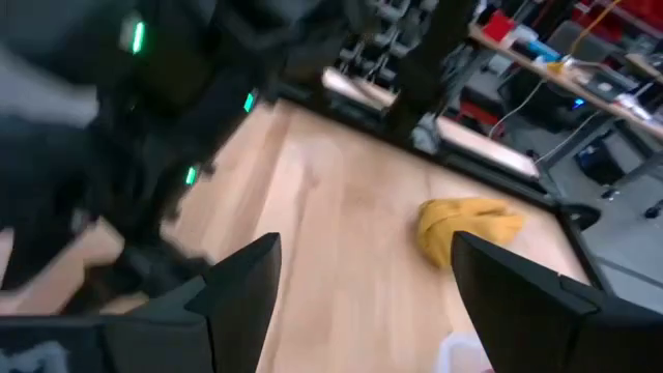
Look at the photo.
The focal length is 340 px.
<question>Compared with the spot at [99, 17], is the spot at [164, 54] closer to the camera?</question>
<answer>No</answer>
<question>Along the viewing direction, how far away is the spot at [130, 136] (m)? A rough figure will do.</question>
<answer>0.17 m</answer>
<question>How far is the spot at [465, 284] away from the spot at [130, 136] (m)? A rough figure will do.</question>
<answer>0.17 m</answer>
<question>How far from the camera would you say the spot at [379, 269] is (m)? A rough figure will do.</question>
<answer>0.38 m</answer>
